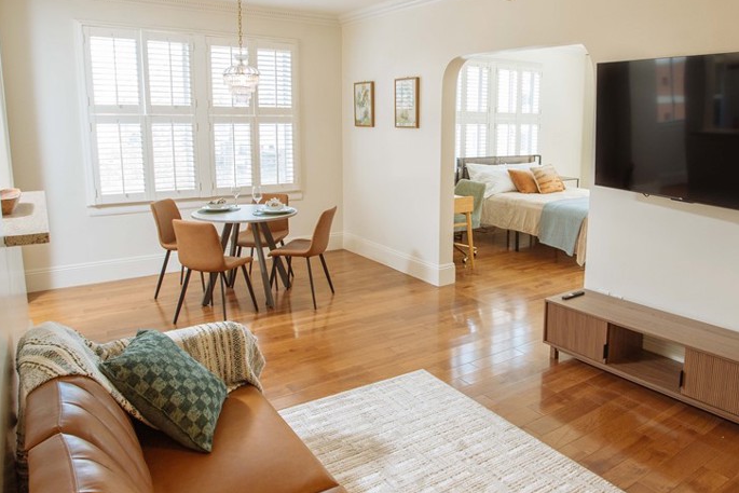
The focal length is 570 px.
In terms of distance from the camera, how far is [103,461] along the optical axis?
4.74ft

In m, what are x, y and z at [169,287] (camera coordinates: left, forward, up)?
(1.80, 5.37, -0.36)

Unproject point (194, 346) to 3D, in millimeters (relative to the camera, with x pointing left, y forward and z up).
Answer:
(712, 2437, -406)

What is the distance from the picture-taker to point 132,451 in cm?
174

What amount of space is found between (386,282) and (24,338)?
376 centimetres

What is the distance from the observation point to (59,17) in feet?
16.3

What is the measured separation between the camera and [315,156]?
6.43 m

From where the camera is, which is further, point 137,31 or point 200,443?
point 137,31

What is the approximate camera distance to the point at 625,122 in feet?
10.6

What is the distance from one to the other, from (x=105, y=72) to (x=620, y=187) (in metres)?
4.48

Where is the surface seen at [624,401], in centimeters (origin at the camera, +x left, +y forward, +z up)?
(-143, 314, -86)

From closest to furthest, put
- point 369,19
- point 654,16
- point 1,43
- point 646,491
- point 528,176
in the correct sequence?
point 646,491 < point 654,16 < point 1,43 < point 369,19 < point 528,176

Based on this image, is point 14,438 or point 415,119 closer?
point 14,438

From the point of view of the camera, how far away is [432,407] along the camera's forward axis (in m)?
3.14

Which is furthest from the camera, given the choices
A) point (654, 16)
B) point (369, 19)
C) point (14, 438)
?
point (369, 19)

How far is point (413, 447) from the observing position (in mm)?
2786

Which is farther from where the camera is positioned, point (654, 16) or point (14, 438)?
point (654, 16)

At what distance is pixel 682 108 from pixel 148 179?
15.2 feet

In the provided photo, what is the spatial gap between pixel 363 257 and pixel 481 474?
13.0ft

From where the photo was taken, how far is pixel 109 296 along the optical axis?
5.12 metres

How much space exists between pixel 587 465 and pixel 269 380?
6.05ft

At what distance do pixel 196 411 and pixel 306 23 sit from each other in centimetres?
497

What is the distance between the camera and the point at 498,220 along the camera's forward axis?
6.73 metres
